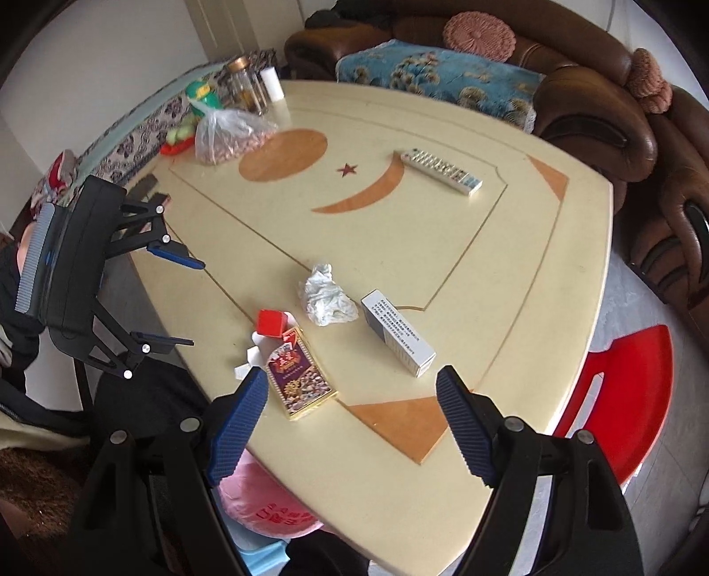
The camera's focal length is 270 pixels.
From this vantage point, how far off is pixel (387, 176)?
About 42.4 cm

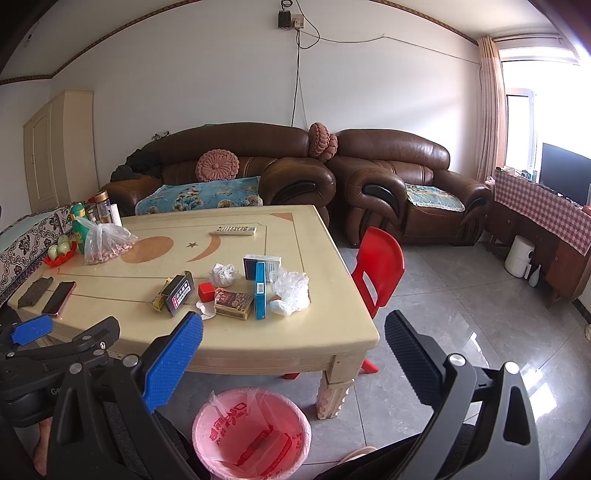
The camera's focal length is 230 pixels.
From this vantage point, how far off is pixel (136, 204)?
About 140.7 cm

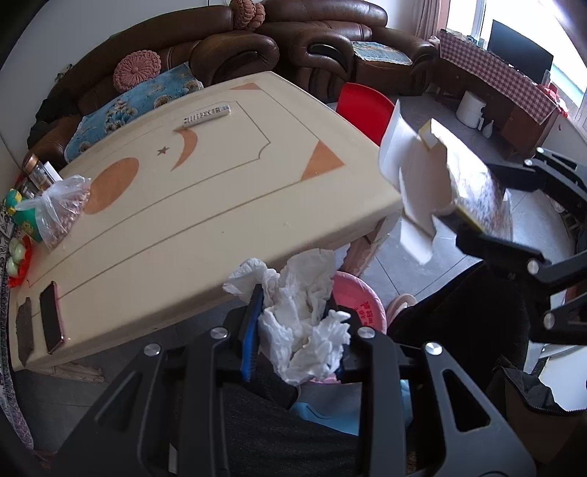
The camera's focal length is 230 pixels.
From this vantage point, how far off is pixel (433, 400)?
About 4.4 cm

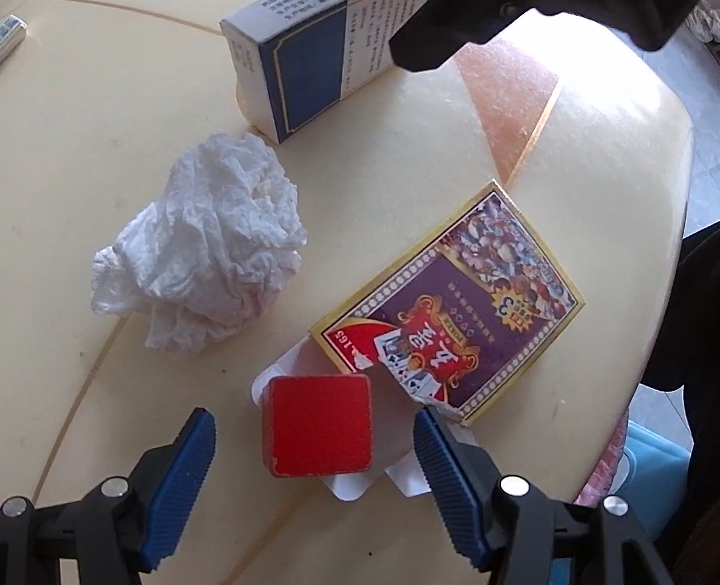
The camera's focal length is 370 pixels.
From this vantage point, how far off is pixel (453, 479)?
About 8.3 cm

